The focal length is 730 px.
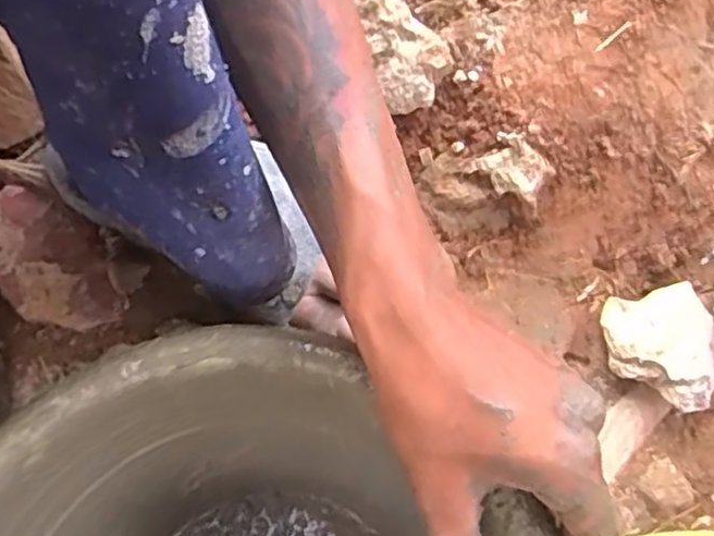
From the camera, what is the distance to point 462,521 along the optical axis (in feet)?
0.999

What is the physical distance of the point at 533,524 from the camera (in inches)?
12.29

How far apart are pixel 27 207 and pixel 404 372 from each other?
36.5cm

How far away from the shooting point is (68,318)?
1.721 feet

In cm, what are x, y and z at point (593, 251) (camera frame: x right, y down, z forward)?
(17.3, -1.3, 52.2)

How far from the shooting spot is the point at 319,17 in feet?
1.019

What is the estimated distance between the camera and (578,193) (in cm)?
51.0

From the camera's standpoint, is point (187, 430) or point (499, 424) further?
point (187, 430)

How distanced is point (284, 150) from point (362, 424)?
143mm

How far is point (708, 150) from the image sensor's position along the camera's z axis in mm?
528

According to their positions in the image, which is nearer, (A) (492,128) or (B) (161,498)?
(B) (161,498)

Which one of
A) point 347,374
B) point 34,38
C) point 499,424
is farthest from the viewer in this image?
point 347,374

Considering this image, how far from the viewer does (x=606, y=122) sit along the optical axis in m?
0.501

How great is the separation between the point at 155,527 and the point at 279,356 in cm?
18.3

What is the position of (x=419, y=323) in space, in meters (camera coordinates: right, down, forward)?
(0.026, 0.022, 0.298)

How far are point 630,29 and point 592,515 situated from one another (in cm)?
36.3

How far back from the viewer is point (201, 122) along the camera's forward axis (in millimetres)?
267

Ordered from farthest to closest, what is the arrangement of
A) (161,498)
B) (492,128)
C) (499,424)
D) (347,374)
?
(492,128), (161,498), (347,374), (499,424)

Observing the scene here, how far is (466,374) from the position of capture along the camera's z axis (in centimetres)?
29.2

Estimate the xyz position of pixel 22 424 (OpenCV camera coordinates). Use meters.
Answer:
(-0.146, 0.067, 0.331)

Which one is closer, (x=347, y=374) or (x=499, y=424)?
(x=499, y=424)

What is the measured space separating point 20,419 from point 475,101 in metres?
0.328

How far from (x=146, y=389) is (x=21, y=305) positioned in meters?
0.225
